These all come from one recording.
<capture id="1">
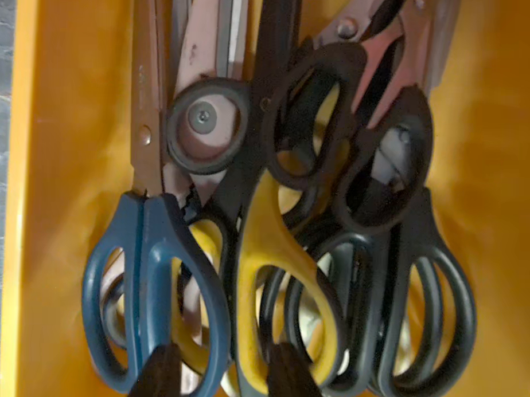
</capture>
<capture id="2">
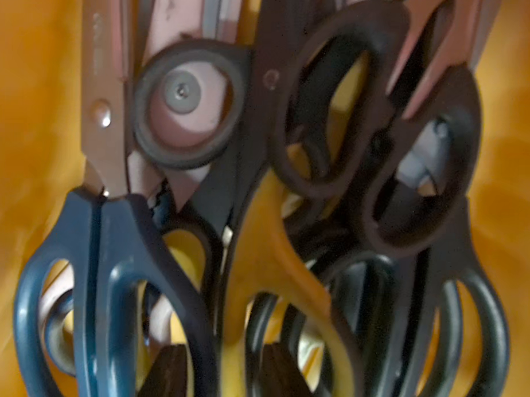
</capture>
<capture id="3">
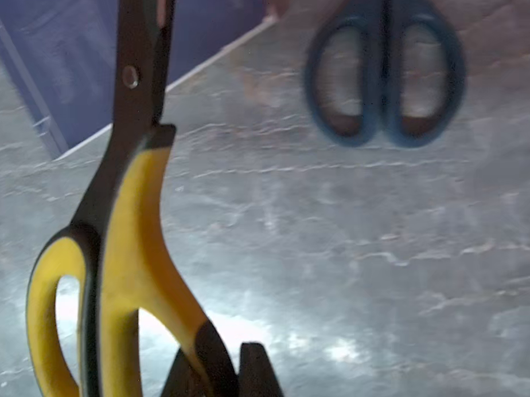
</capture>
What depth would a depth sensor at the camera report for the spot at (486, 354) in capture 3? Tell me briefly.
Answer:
In camera coordinates, the spot at (486, 354) in capture 3 has a depth of 20.6 cm.
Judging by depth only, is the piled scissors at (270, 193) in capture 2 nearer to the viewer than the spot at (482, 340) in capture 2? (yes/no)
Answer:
yes
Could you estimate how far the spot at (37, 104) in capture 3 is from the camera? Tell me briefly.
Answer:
The distance from the camera to the spot at (37, 104) in capture 3 is 18.1 cm.
